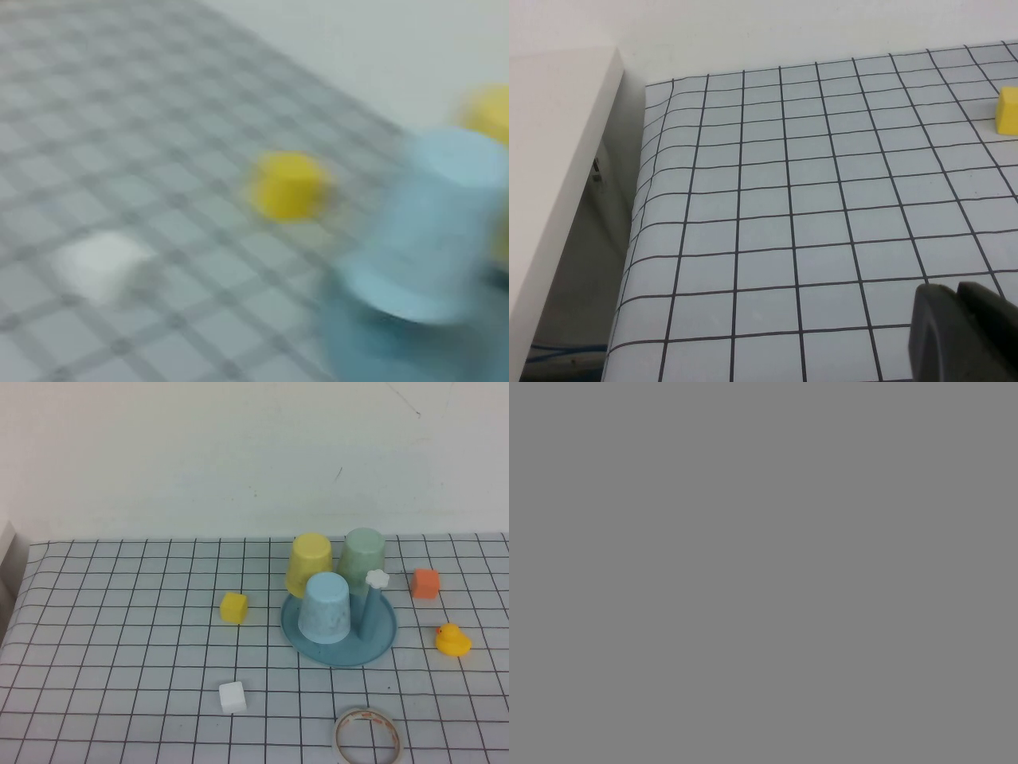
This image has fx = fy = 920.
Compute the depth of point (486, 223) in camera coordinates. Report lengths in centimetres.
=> 44.9 cm
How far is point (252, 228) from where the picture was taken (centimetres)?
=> 62.7 cm
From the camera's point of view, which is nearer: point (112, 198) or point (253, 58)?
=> Point (112, 198)
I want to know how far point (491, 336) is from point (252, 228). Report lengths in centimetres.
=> 17.0 cm
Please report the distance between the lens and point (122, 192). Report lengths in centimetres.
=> 62.8 cm
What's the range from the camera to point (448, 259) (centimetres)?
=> 45.9 cm
